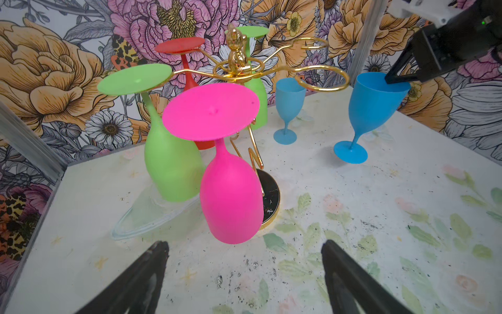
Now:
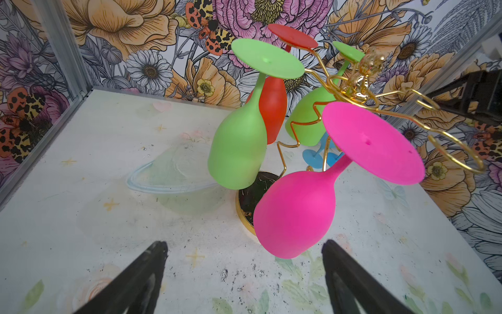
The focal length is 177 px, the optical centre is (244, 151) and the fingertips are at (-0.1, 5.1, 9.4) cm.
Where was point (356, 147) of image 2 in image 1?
[203, 122]
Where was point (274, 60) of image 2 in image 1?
[146, 76]
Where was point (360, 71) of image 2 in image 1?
[232, 49]
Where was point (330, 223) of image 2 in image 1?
[259, 189]
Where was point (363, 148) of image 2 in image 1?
[211, 119]
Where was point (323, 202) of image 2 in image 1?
[238, 174]
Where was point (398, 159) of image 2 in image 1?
[241, 113]
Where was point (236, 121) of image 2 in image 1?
[153, 142]
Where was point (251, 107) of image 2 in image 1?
[155, 125]
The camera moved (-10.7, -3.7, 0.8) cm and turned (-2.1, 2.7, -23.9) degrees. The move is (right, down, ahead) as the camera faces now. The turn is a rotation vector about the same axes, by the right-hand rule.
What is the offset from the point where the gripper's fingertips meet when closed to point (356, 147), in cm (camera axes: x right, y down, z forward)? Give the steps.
Match in image 1: (203, 122)
Lens distortion: small
Without the rotation = (203, 122) rotated by (2.1, -2.7, 23.9) degrees = (211, 99)
Shift in x = 211 - 356 = -145 px
Pixels from centre = 211 - 244 = -33 px
Depth = (focal length × move right - pixels from centre × move ahead) / shift = (177 × (-10.7) - (-33) × 0.8) / (-145) = (-1893.9 - (-26.4)) / (-145) = -1867.5 / (-145) = 12.9 cm
Right of the camera = (x - centre x) × depth / focal length = (356 - 244) × 12.9 / 177 = 8.2 cm
Down from the camera = (y - centre y) × depth / focal length = (147 - 151) × 12.9 / 177 = -0.3 cm
From the fingertips = (right, down, depth) - fingertips = (8.2, -0.3, 12.9) - (-0.1, 5.1, 9.4) = (8.3, -5.4, 3.5) cm
Between the fingers? no
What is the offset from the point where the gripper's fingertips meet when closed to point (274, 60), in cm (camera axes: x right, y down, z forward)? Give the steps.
Match in image 1: (146, 76)
Lens distortion: small
Without the rotation = (146, 76) rotated by (2.1, -2.7, 23.9) degrees = (175, 30)
Shift in x = 175 - 274 = -99 px
Pixels from centre = 175 - 244 = -69 px
Depth = (focal length × move right - pixels from centre × move ahead) / shift = (177 × (-10.7) - (-69) × 0.8) / (-99) = (-1893.9 - (-55.2)) / (-99) = -1838.7 / (-99) = 18.6 cm
Right of the camera ≈ 3.2 cm
Down from the camera ≈ -8.9 cm
From the fingertips = (right, down, depth) - fingertips = (3.2, -8.9, 18.6) - (-0.1, 5.1, 9.4) = (3.3, -14.0, 9.2) cm
Between the fingers? no
